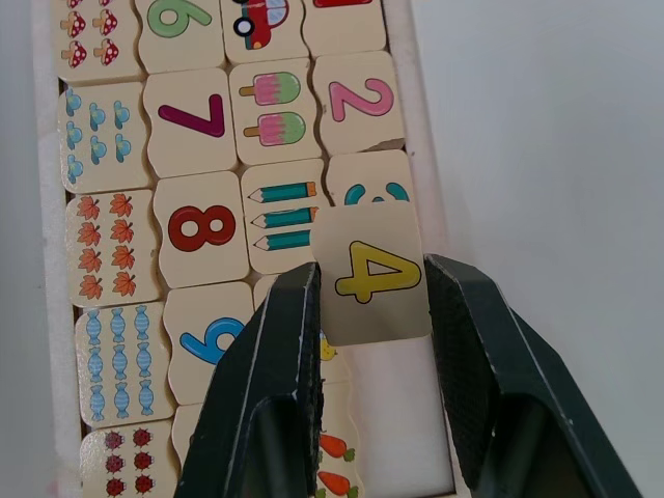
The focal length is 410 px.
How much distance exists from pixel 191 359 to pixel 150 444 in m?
0.029

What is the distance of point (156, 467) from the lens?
0.405 feet

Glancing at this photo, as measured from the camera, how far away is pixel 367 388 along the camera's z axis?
0.129 meters

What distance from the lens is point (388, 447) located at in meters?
0.129

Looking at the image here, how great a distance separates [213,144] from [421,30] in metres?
0.083

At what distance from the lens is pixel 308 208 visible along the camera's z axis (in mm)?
132

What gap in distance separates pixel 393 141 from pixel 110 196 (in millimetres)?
94

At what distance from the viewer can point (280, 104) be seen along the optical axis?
135 mm

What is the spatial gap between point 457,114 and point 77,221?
0.132 meters

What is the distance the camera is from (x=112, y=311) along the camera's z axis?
5.00 inches

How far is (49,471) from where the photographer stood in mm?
125

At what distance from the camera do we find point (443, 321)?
88mm

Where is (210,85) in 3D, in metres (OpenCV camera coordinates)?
(-0.041, -0.054, 0.135)

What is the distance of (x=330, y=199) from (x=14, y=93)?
0.113m

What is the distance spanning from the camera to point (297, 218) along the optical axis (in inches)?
5.18

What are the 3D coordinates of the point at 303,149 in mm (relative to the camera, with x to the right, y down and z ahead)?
(-10, -32, 134)

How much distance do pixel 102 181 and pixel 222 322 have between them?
6.0cm

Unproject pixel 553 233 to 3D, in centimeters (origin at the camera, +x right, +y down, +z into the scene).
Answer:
(7.6, -0.4, 13.9)
